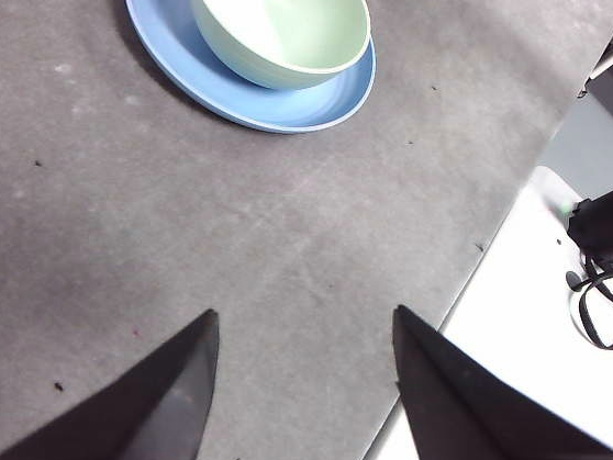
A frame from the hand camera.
Q: pointing line of jaws within 2 inches of the bowl at (281, 12)
Reply YES or NO.
A: NO
Q: Robot self-check: advance 30 inches in gripper direction; still short of the bowl at (281, 12)? Reply YES or NO.
A: NO
